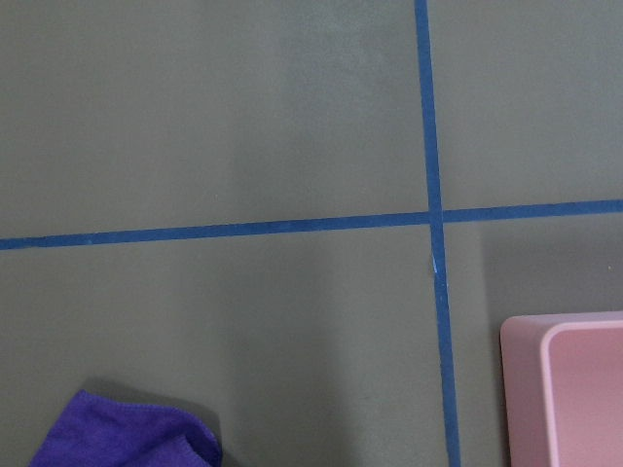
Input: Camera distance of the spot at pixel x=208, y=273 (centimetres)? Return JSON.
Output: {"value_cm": 37.4}
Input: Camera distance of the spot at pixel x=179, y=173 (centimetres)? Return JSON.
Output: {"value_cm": 38.1}
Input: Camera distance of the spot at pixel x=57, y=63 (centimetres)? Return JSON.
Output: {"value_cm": 39.8}
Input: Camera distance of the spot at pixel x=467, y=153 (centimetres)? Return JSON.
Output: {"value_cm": 35.9}
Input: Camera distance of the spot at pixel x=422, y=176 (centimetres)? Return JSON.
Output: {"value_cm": 36.2}
